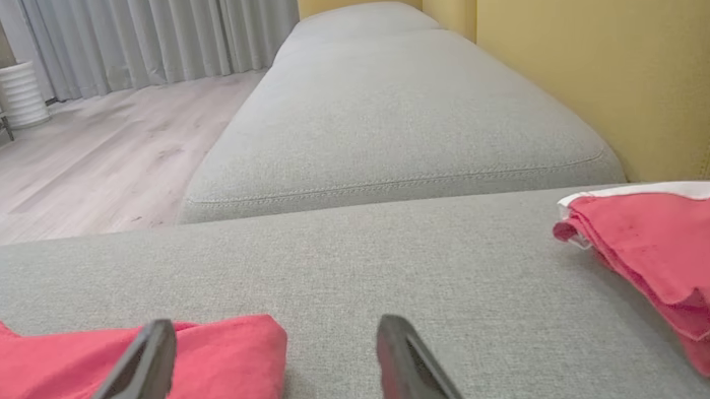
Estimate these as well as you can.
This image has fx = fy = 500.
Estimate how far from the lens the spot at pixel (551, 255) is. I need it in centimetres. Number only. 33.9
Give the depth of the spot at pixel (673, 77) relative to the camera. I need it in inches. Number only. 23.2
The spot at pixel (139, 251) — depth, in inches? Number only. 15.9
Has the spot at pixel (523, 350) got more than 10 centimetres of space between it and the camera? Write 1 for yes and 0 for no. 1
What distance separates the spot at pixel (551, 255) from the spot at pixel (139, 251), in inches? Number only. 12.2
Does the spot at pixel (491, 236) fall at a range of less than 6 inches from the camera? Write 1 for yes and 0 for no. 0
